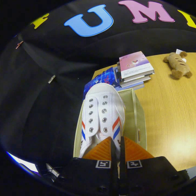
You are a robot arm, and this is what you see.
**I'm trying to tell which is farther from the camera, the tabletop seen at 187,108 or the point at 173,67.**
The point at 173,67

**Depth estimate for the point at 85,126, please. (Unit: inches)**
5.8in

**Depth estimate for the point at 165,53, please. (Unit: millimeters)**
473mm

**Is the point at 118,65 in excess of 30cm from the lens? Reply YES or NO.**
YES

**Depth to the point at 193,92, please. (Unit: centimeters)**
22.3cm

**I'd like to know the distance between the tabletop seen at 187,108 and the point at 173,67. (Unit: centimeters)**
26.7cm

